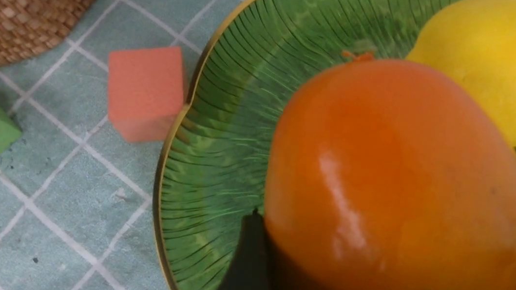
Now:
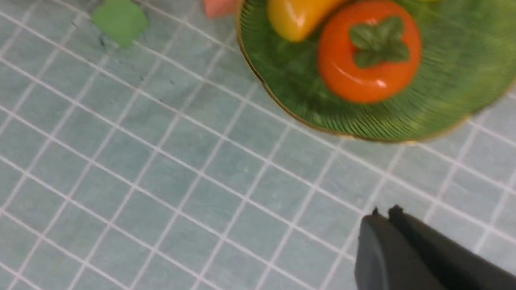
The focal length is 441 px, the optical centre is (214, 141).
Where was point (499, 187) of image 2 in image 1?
out of view
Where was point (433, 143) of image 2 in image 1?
out of view
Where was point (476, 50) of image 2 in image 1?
out of view
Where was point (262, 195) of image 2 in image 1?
out of view
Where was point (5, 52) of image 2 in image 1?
out of view
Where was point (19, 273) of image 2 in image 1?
out of view
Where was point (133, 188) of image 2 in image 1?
out of view
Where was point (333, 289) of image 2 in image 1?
out of view
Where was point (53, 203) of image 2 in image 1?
out of view
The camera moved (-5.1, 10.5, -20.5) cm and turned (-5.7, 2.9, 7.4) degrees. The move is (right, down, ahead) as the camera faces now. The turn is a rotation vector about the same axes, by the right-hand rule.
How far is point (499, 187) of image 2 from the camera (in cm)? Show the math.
Same point in image 1: out of view, so can't triangulate
Estimated depth ~ 37.9 cm
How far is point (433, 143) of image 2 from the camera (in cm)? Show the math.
Same point in image 1: out of view, so can't triangulate
Estimated depth ~ 39.2 cm
